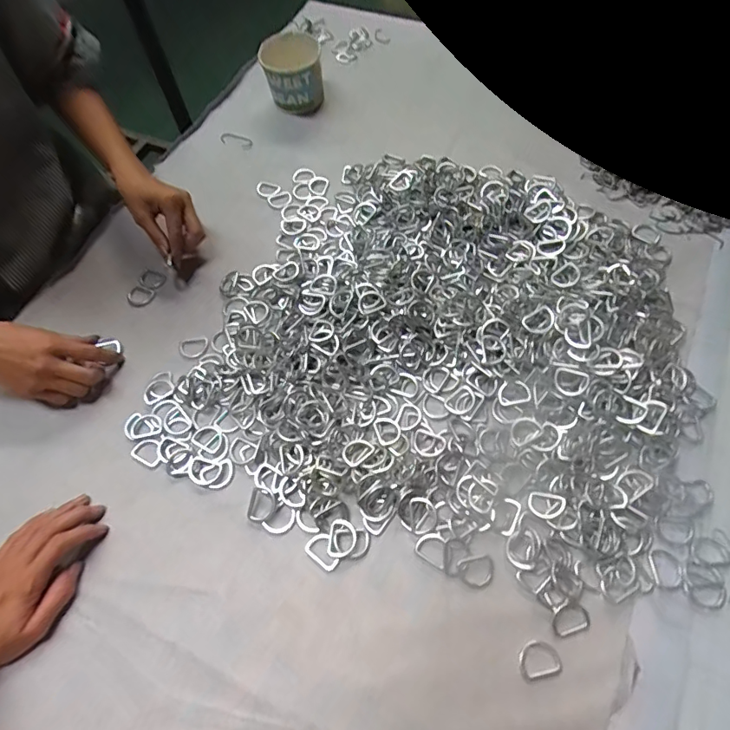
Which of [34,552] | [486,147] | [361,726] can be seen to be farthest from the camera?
[486,147]

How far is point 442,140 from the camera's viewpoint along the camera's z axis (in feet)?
2.302

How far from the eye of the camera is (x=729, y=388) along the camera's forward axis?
19.88 inches

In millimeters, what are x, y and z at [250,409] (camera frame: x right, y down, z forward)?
(-120, 47, 509)

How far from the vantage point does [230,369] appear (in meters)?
0.529

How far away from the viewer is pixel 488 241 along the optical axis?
589 millimetres

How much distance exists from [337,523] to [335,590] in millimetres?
58

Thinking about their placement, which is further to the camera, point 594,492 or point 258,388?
point 258,388

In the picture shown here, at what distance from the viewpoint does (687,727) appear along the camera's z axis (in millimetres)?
374

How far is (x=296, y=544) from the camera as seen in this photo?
45.2cm

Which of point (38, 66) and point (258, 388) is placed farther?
point (38, 66)

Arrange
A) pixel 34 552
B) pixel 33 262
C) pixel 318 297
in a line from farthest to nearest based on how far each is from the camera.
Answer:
1. pixel 33 262
2. pixel 318 297
3. pixel 34 552

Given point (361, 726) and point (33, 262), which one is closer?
point (361, 726)

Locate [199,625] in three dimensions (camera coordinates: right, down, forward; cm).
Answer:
(-14.6, 23.0, 42.5)

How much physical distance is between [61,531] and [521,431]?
0.445 meters

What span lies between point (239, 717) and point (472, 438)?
315 millimetres

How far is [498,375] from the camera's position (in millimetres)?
510

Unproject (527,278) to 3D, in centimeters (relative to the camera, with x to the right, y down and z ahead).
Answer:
(19.1, -10.1, 56.6)

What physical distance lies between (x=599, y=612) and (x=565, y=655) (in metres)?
0.046

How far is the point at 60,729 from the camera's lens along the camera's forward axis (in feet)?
1.297

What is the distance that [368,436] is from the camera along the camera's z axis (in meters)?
0.490

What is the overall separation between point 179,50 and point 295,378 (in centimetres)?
107.9

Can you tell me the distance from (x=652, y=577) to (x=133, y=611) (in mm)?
463
